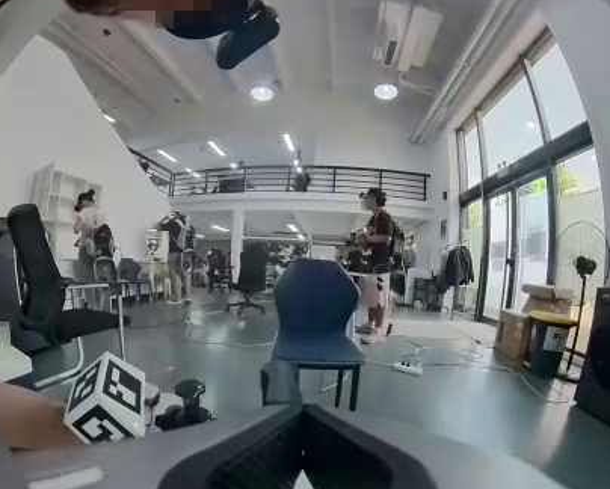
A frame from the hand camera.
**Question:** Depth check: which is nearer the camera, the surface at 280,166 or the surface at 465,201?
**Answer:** The surface at 465,201

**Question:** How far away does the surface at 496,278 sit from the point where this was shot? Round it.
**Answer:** 3.2 m

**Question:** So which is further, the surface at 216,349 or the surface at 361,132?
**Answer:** The surface at 361,132

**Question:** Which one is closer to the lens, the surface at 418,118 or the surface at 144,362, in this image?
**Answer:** The surface at 144,362

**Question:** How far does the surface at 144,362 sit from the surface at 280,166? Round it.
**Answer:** 6.1 m

